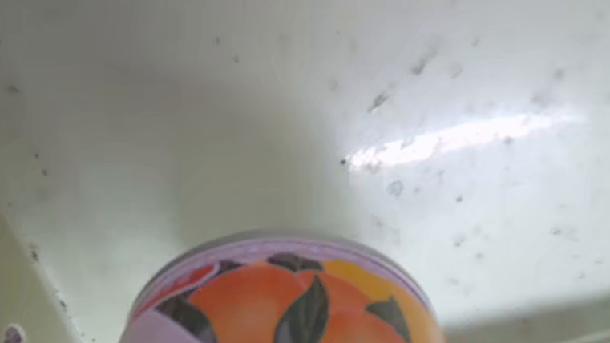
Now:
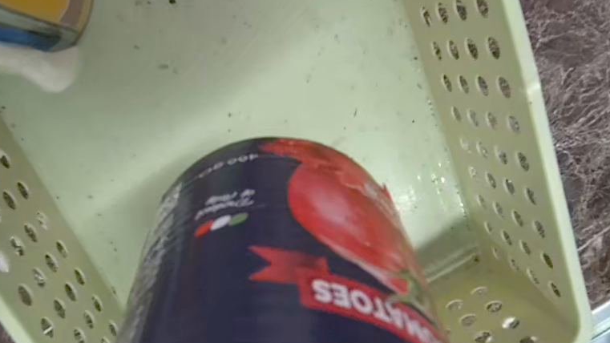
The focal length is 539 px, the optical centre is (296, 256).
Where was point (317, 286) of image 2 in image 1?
moved
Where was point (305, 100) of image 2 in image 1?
out of view
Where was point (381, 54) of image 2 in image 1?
out of view
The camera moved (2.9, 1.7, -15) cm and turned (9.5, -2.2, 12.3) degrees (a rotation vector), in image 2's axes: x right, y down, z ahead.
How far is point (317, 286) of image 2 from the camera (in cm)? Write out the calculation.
Match in image 1: it moved, so can't triangulate
Depth by eye ~ 8.0 cm
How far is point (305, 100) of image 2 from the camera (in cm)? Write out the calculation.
Match in image 1: out of view, so can't triangulate
Depth by eye ~ 26.4 cm
